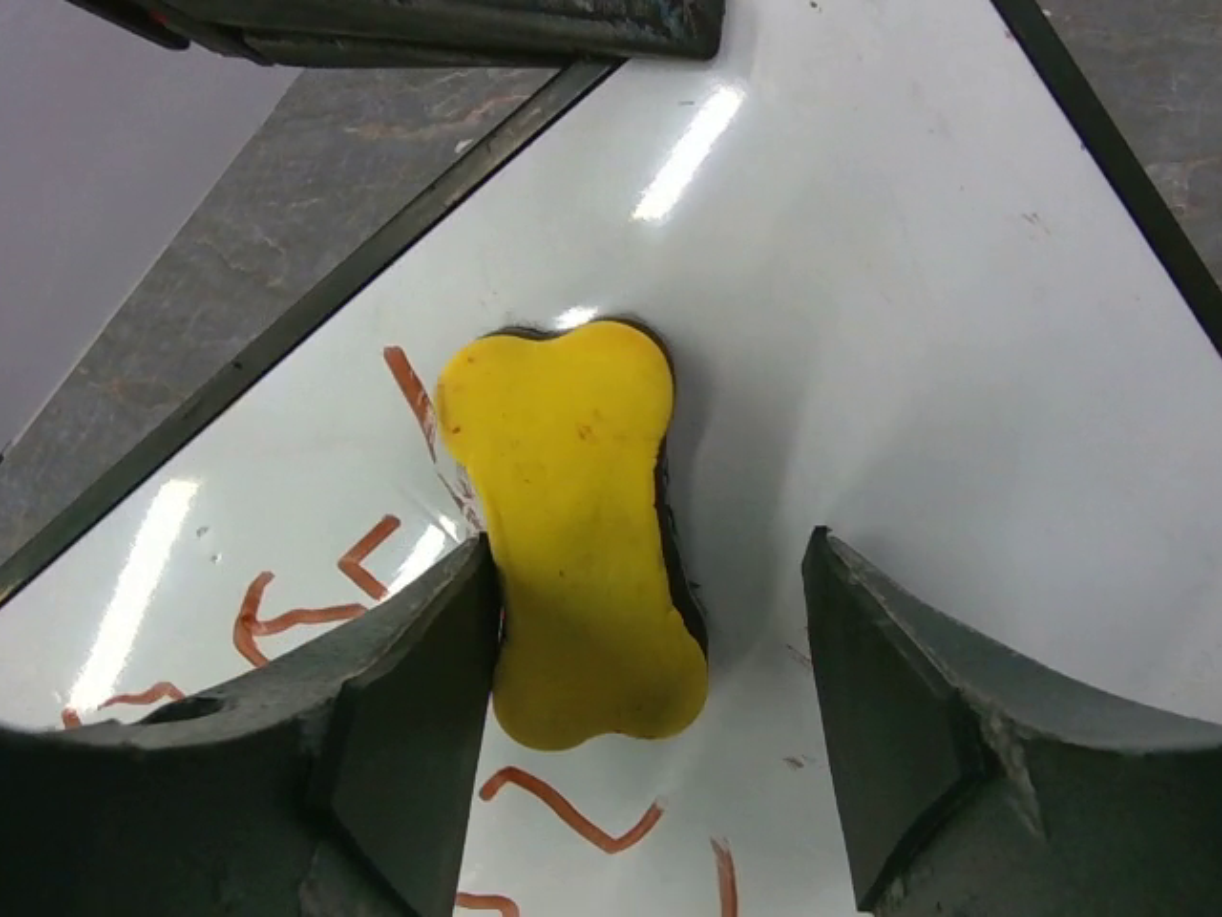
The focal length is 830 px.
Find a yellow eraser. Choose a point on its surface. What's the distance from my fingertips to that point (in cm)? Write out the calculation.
Where the fingertips would meet: at (653, 554), depth ≈ 15.0 cm
Yellow eraser: at (550, 400), depth ≈ 12.9 cm
Ahead = object depth - fingertip depth = 12.9 - 15.0 = -2.1 cm
Right of the fingertips ≈ -1.6 cm
Down from the fingertips ≈ -2.6 cm
Distance = √(ahead² + right² + down²) = √((-2.1)² + (-1.6)² + (-2.6)²) = 3.7 cm
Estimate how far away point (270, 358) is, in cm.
14.6
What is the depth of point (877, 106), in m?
0.14
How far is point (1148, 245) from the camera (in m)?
0.15
